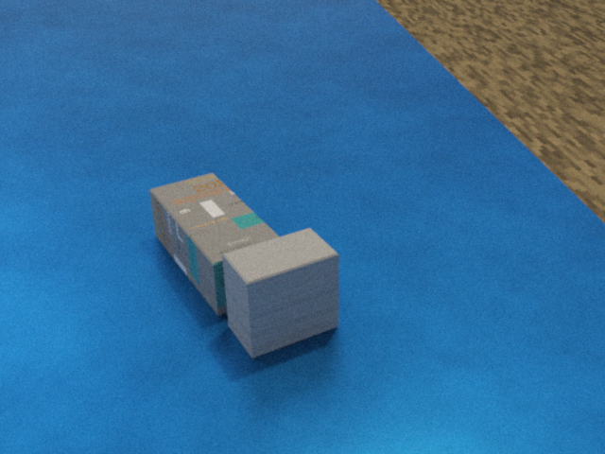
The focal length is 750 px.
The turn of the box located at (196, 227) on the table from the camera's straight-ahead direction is 29 degrees.
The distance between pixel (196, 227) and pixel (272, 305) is 7.0 centimeters.
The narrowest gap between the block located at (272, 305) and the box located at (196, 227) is 1.0 centimeters.
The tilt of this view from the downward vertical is 59 degrees.
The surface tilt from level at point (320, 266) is 89 degrees.
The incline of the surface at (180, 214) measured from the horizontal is 1 degree.
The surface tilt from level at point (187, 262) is 90 degrees.
